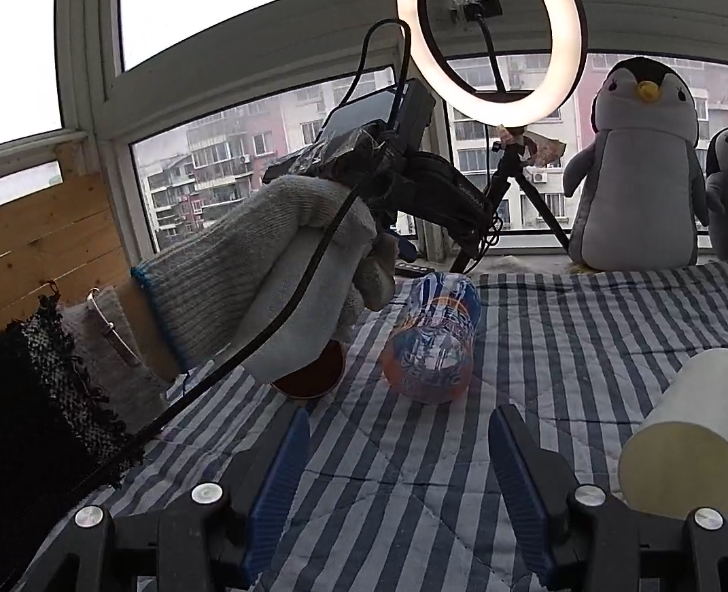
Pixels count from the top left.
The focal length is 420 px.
Q: Does the gap between the lens and the spot at pixel (713,218) exceed 170 mm? Write 1 for yes and 0 for no.
A: 1
Q: Find the real distance, not the image one, between the spot at pixel (267,81) and the spot at pixel (582,167). Give it in mm.
A: 515
Q: which is deeper the spot at pixel (267,81) or the spot at pixel (582,167)
A: spot at pixel (267,81)
Q: For this image, is the camera closer to the spot at pixel (134,564) or not, when compared with the spot at pixel (102,176)? Write 1 for yes and 0 for no.
A: 1
Q: Would you say the spot at pixel (325,65) sits under 270 mm away from the camera? Write 1 for yes and 0 for no.
A: 0
Q: Could you estimate how far the spot at pixel (189,53) is from the camera? Give it in mm.
A: 636
Q: What is the direct line distance between the spot at pixel (134,564) and the spot at pixel (102,176)? Give it in mm.
A: 996
Q: Estimate, in the real 3D scene, the distance from the spot at pixel (325,65) to the spot at pixel (189,53). Give it in mm.
A: 281
